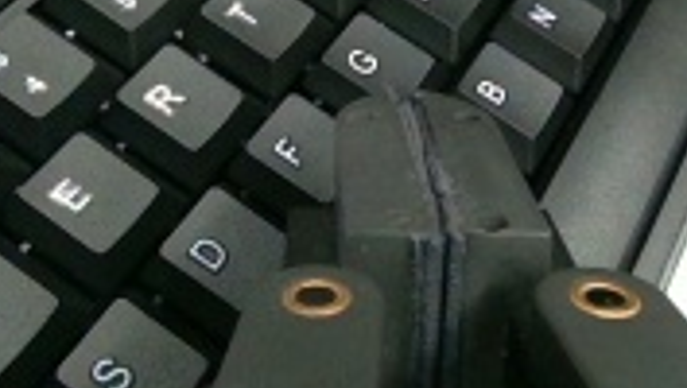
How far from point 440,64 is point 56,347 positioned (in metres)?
0.069

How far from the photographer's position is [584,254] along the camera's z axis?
0.118 metres

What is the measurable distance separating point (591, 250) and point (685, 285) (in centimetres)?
3.4

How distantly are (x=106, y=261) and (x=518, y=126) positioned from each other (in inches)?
2.49

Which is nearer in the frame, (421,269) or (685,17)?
(421,269)

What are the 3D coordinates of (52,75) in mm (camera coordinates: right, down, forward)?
(-40, -16, 115)

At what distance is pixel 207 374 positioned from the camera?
0.344 ft

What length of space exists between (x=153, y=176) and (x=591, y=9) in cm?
7.9

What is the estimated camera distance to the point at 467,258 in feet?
0.242

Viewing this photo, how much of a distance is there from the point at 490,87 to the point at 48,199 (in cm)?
6.7

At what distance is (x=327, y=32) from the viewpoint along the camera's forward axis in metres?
0.132

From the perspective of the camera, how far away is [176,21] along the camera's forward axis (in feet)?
0.417

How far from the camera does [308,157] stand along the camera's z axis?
0.119 metres

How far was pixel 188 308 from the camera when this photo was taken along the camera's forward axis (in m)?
0.108

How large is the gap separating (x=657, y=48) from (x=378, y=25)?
0.164 ft

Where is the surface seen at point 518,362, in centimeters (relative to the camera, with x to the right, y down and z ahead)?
(1.5, 1.4, 7.3)

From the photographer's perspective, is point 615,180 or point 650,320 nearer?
point 650,320

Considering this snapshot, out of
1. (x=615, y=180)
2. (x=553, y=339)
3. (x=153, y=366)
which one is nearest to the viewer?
(x=553, y=339)

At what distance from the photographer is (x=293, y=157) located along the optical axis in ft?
0.389

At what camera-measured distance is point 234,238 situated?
112 millimetres

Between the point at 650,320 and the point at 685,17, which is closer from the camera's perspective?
the point at 650,320

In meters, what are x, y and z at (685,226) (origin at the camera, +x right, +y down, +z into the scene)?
(0.054, 0.005, 0.134)

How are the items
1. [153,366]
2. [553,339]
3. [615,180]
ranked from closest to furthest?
[553,339] < [153,366] < [615,180]
